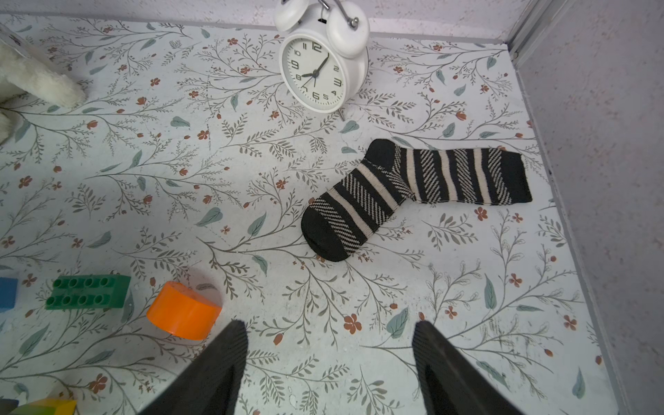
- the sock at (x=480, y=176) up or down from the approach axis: down
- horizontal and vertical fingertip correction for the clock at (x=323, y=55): 1.0 cm left, 11.2 cm up
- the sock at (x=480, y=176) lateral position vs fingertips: 20.3 cm right
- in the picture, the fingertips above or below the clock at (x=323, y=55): below
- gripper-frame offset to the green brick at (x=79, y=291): 26.6 cm left, 10.0 cm down, 11.6 cm forward
